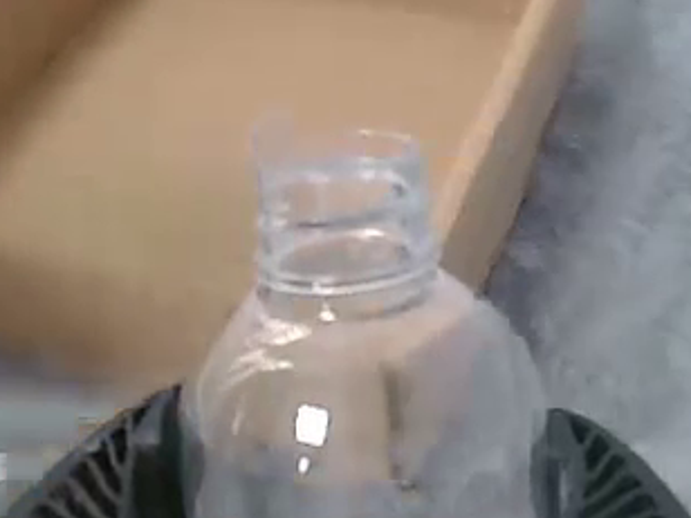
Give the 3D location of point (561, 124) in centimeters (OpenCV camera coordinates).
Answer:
(5.5, -3.4, 26.0)

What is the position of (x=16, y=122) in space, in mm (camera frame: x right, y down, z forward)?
(-94, -39, 289)

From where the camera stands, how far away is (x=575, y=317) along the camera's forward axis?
22.6 cm

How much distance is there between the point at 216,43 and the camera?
0.30 meters

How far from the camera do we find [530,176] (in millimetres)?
251

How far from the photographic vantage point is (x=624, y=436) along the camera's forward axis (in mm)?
210

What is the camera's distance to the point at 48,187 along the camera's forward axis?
27.2 cm

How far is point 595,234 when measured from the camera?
23.9cm

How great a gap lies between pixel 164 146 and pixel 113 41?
49 mm

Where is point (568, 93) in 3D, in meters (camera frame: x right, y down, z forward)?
(0.059, -0.044, 0.267)

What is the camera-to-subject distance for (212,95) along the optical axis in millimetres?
288

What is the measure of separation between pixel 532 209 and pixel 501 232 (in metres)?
0.01

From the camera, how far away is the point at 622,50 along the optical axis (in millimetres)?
276

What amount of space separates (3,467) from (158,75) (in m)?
0.12

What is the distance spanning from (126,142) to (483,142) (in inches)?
4.69

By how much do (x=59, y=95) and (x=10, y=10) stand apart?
2.7 cm

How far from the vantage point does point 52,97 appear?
0.29 metres

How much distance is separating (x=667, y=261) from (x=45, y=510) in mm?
168
